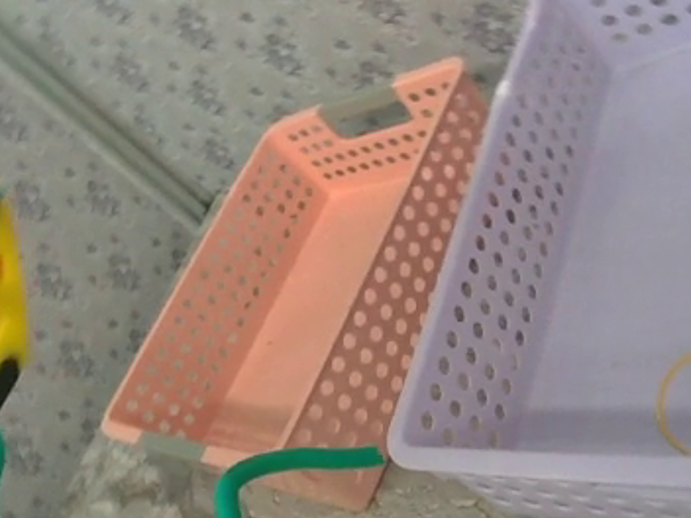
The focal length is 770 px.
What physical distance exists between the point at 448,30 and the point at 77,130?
429 millimetres

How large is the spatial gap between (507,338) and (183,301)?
0.272 meters

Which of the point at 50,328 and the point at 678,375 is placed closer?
the point at 678,375

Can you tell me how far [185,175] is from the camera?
0.899m

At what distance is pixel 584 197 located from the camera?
1.564 feet

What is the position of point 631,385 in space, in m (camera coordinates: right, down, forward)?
(0.133, 0.061, 0.378)

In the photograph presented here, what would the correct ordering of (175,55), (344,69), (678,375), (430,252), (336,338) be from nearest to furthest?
(678,375), (336,338), (430,252), (344,69), (175,55)

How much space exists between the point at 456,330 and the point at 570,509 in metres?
0.095

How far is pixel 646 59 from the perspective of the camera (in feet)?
1.695

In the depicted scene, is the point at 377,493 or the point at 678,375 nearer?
the point at 678,375

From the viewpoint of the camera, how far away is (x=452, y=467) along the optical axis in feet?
1.011

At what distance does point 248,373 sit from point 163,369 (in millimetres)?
69

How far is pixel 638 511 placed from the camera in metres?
0.312

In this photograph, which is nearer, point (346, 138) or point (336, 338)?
point (336, 338)

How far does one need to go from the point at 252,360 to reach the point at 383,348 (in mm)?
191

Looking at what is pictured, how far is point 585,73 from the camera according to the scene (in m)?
0.510

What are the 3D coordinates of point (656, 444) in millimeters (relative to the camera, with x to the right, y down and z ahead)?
(136, 82, 351)

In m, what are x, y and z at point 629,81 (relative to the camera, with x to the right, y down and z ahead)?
(0.175, -0.110, 0.517)

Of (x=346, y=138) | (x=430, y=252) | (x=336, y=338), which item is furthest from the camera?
(x=346, y=138)

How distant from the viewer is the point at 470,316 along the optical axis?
0.388m

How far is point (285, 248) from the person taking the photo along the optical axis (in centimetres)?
64.8

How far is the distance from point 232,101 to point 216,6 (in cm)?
11.3

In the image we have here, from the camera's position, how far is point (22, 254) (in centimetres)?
76.6
